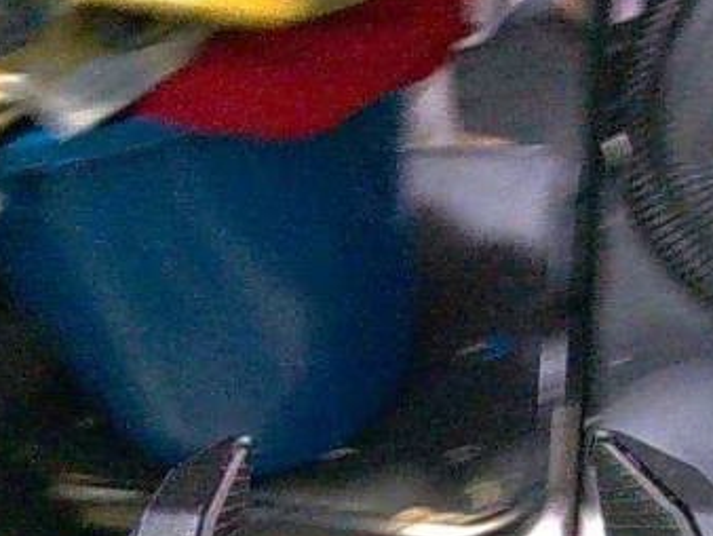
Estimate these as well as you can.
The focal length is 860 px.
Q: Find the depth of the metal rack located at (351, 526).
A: About 20.3 inches.
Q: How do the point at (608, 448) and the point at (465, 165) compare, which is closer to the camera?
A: the point at (608, 448)
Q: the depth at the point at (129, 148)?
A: 14.4 inches or so.
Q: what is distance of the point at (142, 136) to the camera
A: Approximately 14.2 inches.
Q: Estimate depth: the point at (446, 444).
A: Around 21.2 inches.
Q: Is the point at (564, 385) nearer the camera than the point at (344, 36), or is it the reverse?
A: Closer: the point at (344, 36)
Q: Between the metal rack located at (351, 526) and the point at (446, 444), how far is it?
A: About 3.1 inches.
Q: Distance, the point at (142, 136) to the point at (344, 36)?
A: Close to 3.7 inches.
